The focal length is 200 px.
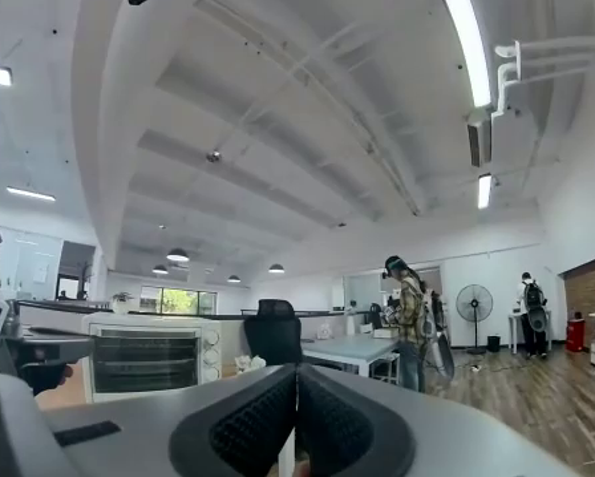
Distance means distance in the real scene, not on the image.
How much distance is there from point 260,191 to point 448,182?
3825mm

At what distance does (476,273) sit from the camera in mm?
3461

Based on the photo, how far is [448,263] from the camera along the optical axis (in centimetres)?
393.7

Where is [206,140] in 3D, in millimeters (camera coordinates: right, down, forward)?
(-1471, -1640, 3053)

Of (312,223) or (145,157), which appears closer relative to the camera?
(145,157)

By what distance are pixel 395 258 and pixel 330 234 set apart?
14.158ft

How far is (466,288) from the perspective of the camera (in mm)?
3424

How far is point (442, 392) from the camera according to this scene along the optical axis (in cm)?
162.7

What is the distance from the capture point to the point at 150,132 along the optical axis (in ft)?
8.99

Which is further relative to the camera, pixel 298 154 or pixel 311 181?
pixel 311 181

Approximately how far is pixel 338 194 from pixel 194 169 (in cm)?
286.4

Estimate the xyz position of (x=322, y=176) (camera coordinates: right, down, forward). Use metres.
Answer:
(0.456, -1.181, 3.760)

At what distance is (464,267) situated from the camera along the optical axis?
3667 mm

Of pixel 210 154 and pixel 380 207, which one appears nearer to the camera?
pixel 210 154

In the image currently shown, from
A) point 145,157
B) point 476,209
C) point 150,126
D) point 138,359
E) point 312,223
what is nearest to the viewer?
point 138,359

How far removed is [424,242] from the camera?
4401 mm

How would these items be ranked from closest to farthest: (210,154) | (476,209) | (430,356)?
1. (430,356)
2. (210,154)
3. (476,209)

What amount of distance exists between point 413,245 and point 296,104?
4034mm

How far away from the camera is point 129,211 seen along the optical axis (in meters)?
4.49

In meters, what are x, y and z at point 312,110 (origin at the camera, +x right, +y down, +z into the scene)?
(0.196, -1.702, 2.509)

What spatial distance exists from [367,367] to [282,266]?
18.608ft

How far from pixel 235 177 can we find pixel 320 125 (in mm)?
1974

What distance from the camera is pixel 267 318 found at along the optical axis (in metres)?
1.47
